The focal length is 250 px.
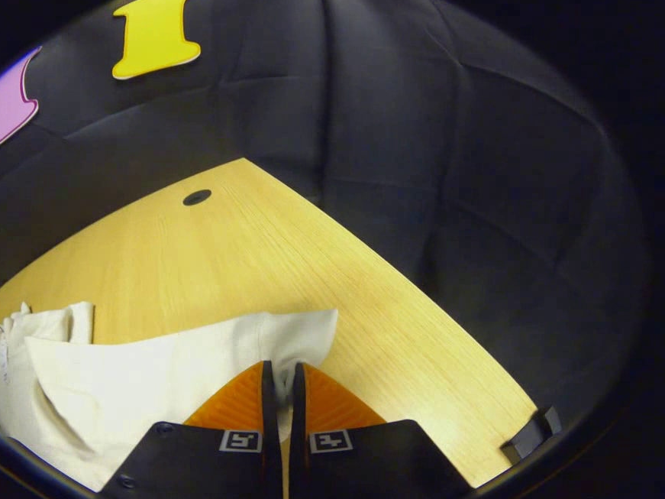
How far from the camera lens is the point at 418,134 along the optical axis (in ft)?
1.363

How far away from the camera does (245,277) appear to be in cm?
22.4

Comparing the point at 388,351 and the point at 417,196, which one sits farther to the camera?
the point at 417,196

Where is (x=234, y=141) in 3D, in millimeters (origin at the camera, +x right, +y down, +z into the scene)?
(-210, -288, 481)

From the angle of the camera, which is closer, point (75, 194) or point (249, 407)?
point (249, 407)

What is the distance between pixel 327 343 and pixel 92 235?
493mm

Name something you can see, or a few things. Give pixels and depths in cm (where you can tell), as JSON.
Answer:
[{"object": "dark clip", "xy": [531, 439]}, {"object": "wooden table", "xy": [260, 247], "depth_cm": 25.9}]

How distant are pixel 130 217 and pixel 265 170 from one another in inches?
13.43

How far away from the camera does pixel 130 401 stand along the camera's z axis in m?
0.104

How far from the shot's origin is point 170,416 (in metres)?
0.104

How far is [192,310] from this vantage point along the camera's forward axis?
0.191 metres

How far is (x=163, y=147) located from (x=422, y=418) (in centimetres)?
60.2

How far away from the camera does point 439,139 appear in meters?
0.399

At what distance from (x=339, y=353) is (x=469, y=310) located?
1.478ft

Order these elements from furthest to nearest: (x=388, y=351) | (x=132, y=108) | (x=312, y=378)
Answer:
(x=132, y=108) > (x=388, y=351) > (x=312, y=378)

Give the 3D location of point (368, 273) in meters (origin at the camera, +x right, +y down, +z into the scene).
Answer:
(0.034, 0.025, 0.227)

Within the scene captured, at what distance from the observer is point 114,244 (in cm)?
27.8

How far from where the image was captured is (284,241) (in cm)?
26.4
